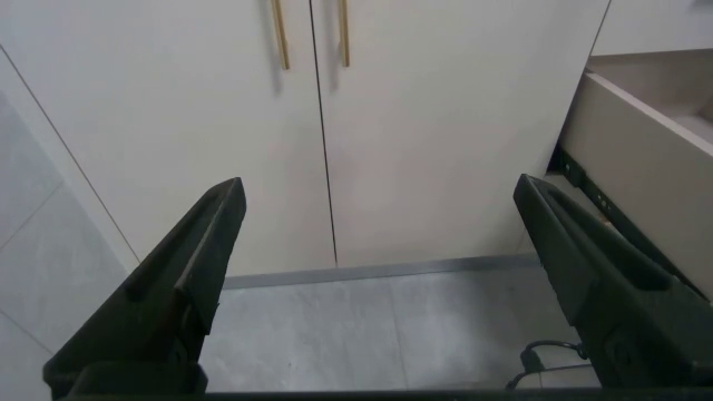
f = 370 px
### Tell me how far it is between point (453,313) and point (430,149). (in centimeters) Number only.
42

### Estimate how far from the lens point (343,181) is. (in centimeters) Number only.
65

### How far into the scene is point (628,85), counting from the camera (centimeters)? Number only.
66

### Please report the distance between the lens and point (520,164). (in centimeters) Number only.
66

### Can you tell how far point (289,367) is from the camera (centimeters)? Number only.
77

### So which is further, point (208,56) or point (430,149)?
point (430,149)

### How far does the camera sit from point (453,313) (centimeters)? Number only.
85

